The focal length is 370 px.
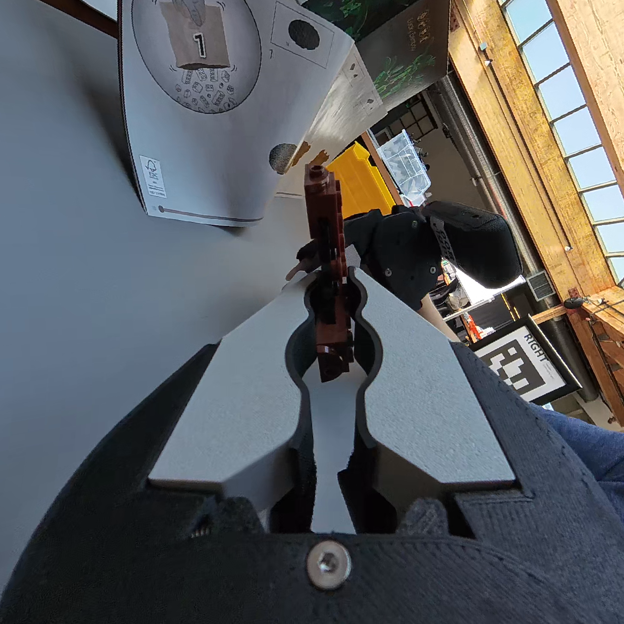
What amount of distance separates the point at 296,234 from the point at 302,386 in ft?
1.371

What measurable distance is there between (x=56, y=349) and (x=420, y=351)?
0.493 ft

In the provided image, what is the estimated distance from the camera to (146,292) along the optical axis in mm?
218

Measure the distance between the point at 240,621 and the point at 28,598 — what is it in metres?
0.031

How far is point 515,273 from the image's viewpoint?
0.697 feet

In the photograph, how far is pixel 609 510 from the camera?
5.7 centimetres

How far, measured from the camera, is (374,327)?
0.328ft

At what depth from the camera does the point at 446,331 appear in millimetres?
426

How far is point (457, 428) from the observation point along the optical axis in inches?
2.81

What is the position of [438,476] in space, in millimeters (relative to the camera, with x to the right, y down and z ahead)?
(22, 29, 64)

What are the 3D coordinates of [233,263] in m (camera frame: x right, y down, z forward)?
(-0.063, -0.041, 0.314)

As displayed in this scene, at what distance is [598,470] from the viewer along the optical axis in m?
0.403

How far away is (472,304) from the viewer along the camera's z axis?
3.981 meters

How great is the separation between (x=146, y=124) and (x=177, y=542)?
272 mm

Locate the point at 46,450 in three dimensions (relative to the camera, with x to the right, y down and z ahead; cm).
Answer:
(-9.5, 5.0, 14.3)

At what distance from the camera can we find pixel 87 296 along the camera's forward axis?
0.185m
